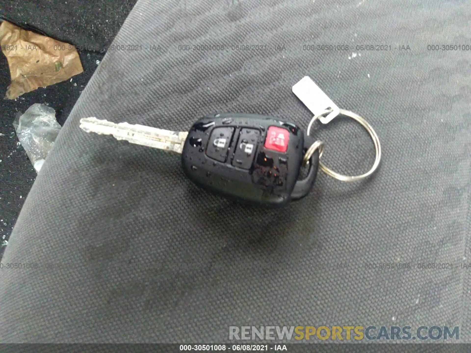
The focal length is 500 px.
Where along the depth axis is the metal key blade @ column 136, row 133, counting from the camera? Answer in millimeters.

216 mm.

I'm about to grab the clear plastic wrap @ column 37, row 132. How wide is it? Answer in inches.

1 in.

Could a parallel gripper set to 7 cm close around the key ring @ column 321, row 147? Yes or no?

Yes.

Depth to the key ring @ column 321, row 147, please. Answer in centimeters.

21 cm.

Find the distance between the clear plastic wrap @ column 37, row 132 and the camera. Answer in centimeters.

34 cm.

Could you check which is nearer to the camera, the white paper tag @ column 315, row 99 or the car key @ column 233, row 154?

The car key.

